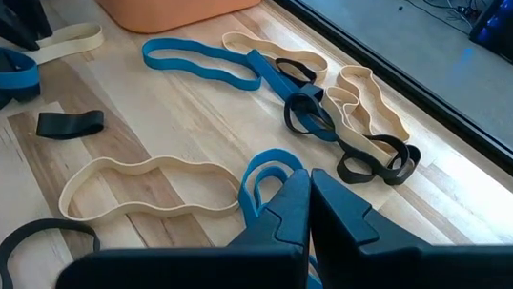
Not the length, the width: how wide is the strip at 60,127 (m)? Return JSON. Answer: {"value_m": 0.024}
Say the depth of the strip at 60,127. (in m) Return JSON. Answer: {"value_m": 0.284}
